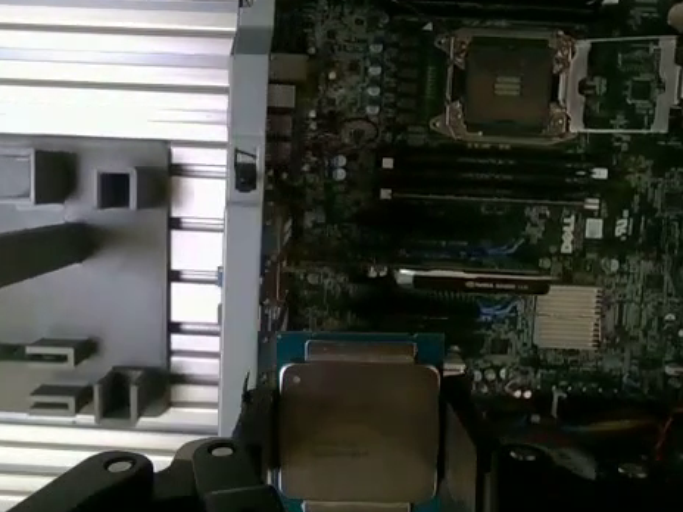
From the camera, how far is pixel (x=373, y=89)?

approx. 38.8 centimetres

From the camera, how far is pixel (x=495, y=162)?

approx. 40.4 centimetres

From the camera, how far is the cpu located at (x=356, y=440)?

approx. 15.8 centimetres

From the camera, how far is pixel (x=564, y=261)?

approx. 41.7 centimetres

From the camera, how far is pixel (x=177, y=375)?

approx. 44.0 centimetres

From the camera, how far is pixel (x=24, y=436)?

approx. 44.6 centimetres

